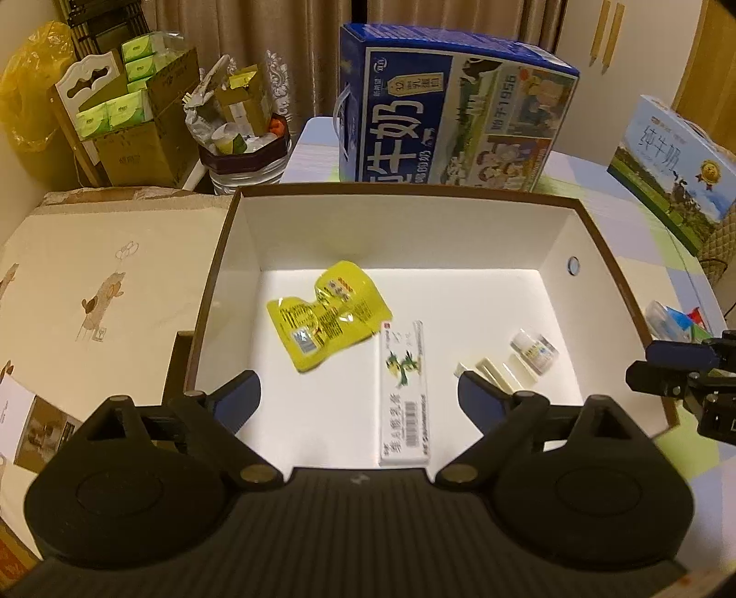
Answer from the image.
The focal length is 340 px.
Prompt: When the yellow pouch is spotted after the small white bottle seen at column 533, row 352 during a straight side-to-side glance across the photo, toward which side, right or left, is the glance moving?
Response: Left.

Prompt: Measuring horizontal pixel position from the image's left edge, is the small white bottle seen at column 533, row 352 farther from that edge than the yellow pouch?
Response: Yes.

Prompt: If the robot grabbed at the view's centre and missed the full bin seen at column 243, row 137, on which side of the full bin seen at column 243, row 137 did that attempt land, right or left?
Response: Right.

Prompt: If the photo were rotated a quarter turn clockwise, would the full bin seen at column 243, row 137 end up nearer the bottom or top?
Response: Top.

